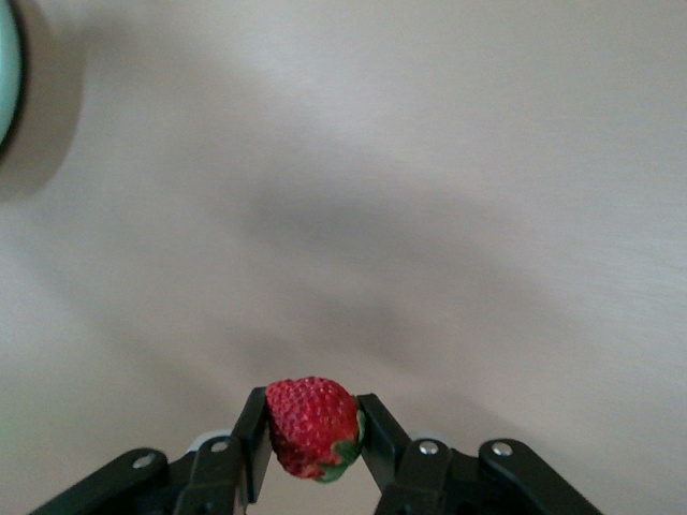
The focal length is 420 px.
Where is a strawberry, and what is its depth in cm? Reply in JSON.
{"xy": [316, 417], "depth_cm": 13.0}
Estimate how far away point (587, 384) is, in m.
0.186
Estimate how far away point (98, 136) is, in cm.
28.8
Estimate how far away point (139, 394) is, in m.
0.284
